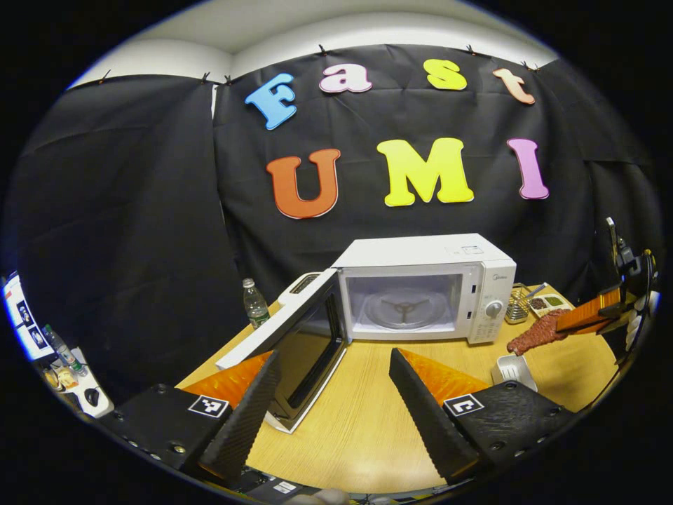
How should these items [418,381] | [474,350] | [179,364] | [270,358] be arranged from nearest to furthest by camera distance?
[418,381]
[270,358]
[474,350]
[179,364]

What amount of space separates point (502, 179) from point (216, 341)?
142.4cm

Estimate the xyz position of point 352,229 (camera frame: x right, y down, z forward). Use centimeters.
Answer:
(6.2, -10.0, 83.5)

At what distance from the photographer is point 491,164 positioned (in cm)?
64.7

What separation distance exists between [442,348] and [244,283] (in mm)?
533

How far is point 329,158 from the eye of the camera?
2.587 feet

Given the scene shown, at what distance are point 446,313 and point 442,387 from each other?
1.675 ft

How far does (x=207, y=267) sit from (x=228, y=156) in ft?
1.83

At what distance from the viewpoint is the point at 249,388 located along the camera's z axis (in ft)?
0.29

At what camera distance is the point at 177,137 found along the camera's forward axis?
0.65 meters

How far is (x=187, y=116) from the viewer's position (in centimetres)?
65.6

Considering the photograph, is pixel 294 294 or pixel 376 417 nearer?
pixel 376 417

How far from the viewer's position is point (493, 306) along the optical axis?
1.227 ft

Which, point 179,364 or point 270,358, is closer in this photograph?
point 270,358

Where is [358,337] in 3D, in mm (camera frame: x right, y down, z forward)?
(57, 250, 545)

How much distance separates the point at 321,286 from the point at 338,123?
2.396 ft

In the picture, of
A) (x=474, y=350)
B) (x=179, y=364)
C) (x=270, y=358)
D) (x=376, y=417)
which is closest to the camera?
(x=270, y=358)

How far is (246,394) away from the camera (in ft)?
0.27

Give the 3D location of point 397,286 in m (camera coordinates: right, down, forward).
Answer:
(0.189, 0.120, 0.673)

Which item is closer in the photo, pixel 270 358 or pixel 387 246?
pixel 270 358

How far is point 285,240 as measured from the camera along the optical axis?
888mm

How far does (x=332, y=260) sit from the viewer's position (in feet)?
2.85

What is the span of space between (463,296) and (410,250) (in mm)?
179
